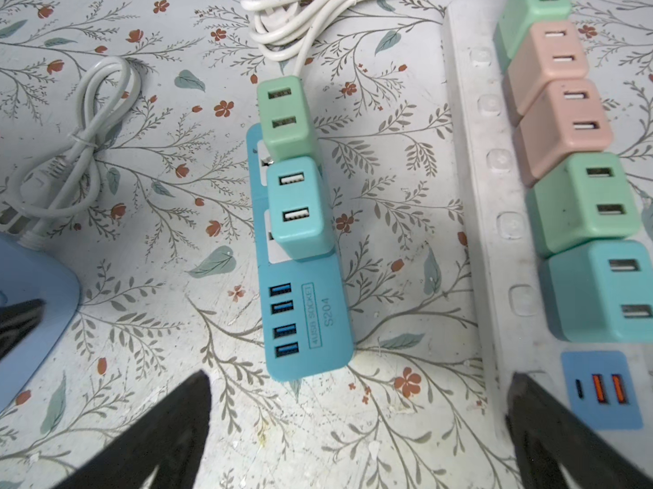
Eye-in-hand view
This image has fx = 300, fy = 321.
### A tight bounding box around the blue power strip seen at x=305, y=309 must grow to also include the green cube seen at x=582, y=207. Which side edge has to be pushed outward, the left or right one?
Right

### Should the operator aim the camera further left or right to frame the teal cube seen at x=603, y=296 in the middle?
Right

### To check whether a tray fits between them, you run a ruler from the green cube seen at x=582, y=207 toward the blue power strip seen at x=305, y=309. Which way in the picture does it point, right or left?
Left

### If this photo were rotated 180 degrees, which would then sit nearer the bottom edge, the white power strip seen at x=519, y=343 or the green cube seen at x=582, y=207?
The green cube

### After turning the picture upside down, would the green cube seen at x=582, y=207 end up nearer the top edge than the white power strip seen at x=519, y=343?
No

